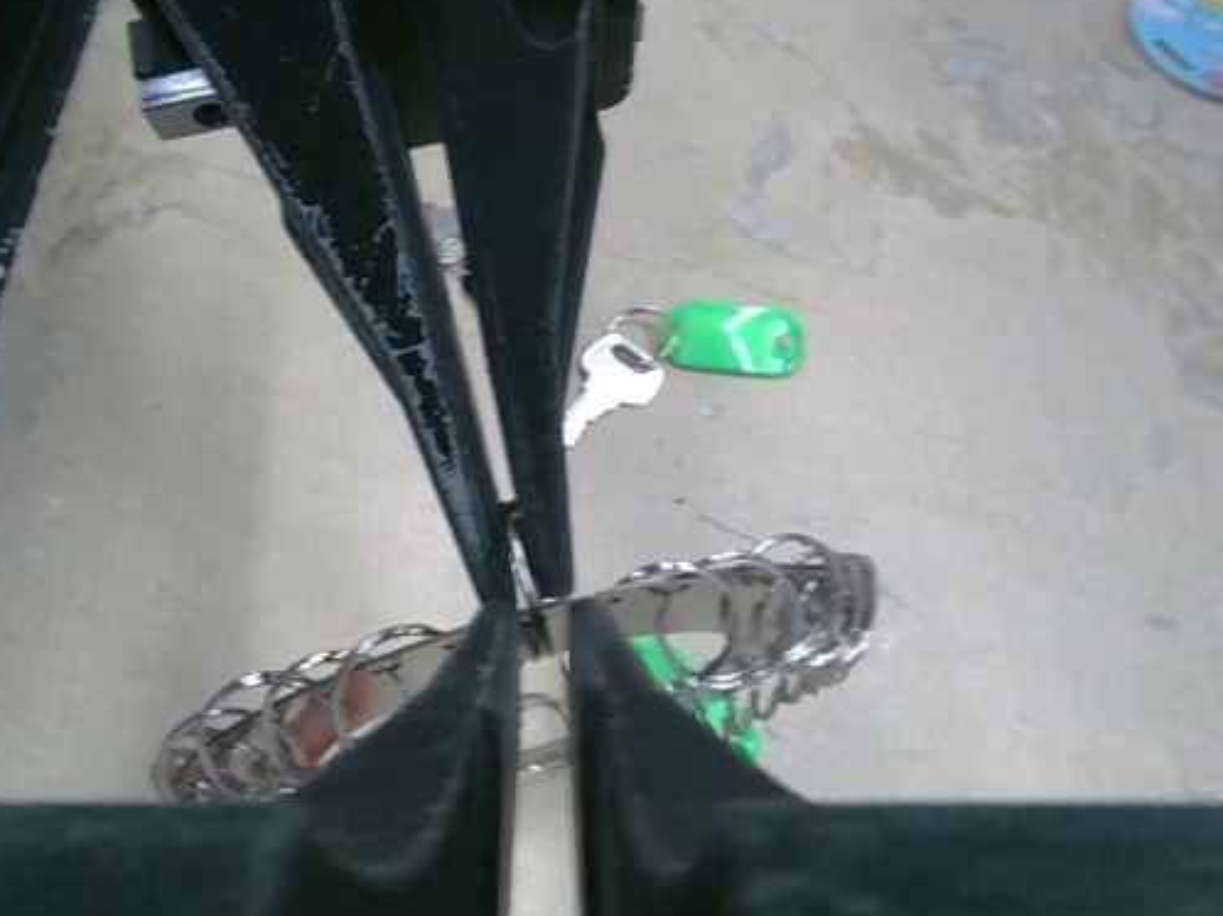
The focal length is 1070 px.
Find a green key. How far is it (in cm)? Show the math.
Location: (728, 335)
Endpoints: (665, 332), (805, 345)
Apparent size = √((805 − 665)² + (345 − 332)²) = 141 px
True size ≈ 4.8 cm
Distance = focal length × true size / apparent size = 1070 × 4.8 / 141 = 36.4 cm
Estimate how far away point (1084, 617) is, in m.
0.328
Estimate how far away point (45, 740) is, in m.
0.269
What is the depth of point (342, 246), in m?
0.122
